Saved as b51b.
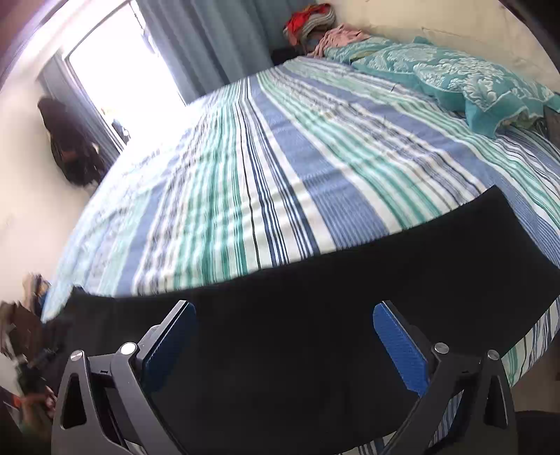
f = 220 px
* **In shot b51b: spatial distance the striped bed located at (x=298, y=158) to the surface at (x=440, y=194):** 227 mm.
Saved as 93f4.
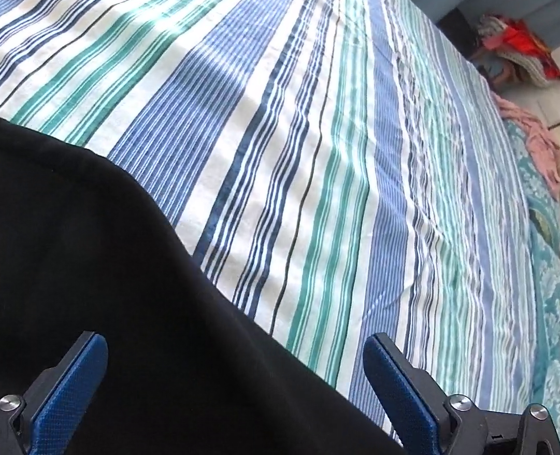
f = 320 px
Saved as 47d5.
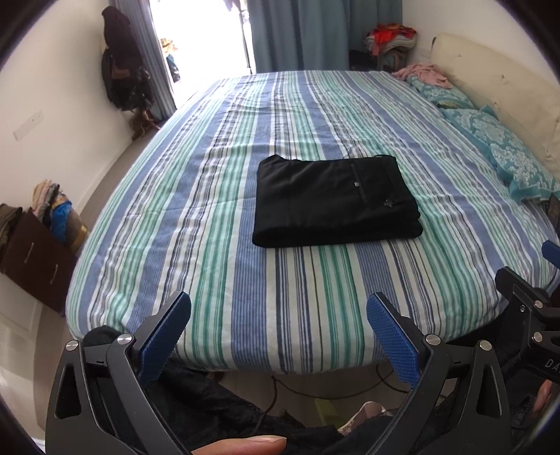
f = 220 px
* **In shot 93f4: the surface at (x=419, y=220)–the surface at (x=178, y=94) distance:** 264 mm.
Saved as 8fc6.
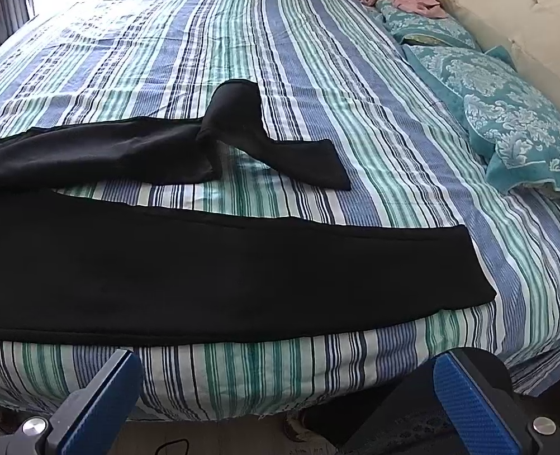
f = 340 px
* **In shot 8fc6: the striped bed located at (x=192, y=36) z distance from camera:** 829 mm.
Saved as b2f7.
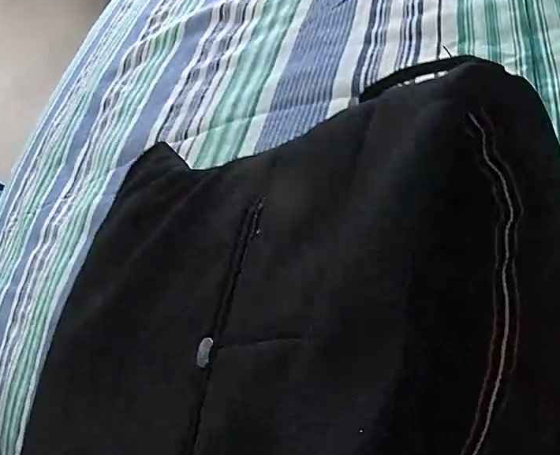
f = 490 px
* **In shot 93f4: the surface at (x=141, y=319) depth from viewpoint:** 124 mm.
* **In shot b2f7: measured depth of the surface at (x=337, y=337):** 114 mm.
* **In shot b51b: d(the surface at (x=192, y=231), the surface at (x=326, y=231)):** 195 mm.
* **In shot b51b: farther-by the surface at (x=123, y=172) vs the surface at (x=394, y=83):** 289 mm.
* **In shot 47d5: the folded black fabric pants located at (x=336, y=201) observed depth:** 370 mm.
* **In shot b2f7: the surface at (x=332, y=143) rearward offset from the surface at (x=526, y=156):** 43 mm.
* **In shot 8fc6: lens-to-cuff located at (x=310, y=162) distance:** 492 mm.
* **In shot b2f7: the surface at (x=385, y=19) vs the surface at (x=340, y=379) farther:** The surface at (x=385, y=19).
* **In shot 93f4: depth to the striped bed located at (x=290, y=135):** 234 mm.
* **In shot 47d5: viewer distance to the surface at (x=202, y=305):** 305 mm.
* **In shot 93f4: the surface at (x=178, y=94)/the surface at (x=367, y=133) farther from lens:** The surface at (x=367, y=133).
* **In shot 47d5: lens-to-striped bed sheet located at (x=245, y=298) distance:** 307 mm.
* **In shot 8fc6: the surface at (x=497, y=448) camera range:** 61 mm.
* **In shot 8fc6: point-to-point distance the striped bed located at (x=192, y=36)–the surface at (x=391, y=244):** 791 mm.
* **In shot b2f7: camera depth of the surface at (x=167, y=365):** 207 mm.
